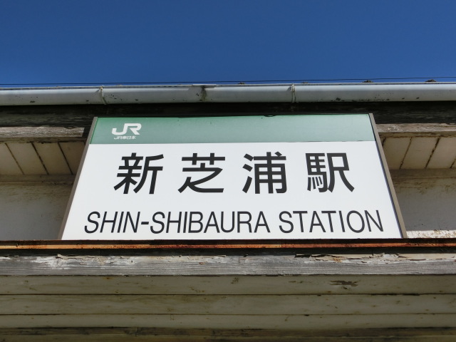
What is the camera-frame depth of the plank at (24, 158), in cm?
297.9
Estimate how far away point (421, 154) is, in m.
2.861
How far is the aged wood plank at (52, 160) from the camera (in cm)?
297.4
